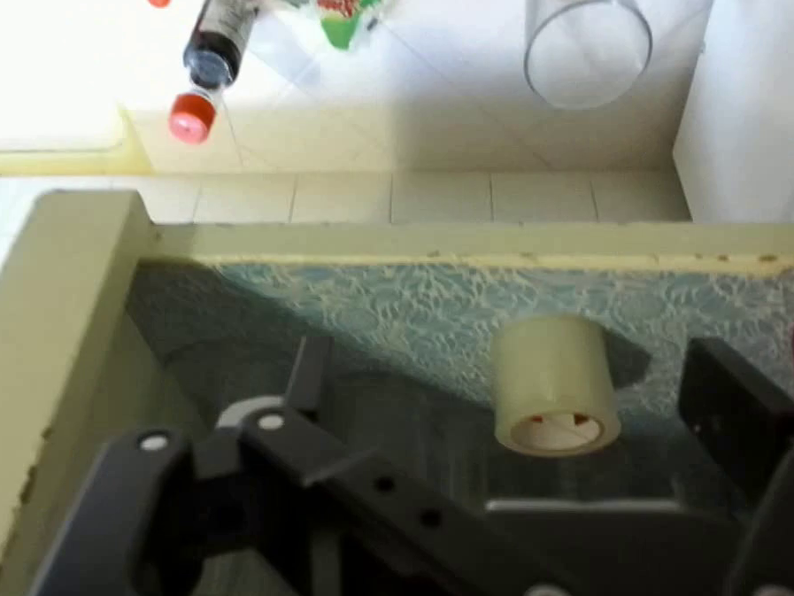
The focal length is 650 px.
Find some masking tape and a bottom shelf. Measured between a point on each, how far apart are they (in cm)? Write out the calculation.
Masking tape: pixel (551, 380), depth ≈ 30.5 cm
Bottom shelf: pixel (360, 308), depth ≈ 31.6 cm
Offset across the image ≈ 9.6 cm
Depth offset = 31.6 − 30.5 = 1.1 cm
Distance = √(offset across the image² + depth offset²) = √(9.6² + 1.1²) = 9.7 cm
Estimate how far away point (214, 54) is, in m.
0.509
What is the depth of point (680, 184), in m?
0.701
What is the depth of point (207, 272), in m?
0.299
